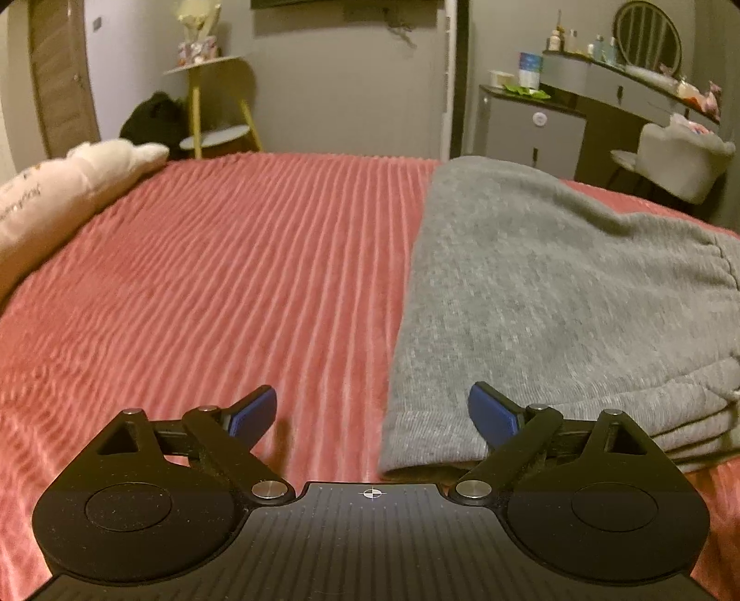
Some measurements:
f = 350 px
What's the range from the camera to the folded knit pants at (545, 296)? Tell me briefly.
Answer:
Close to 18.6 cm.
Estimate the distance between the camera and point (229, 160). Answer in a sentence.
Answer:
The depth is 48.3 cm.
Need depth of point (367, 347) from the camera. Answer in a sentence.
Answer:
It's roughly 21.8 cm from the lens.
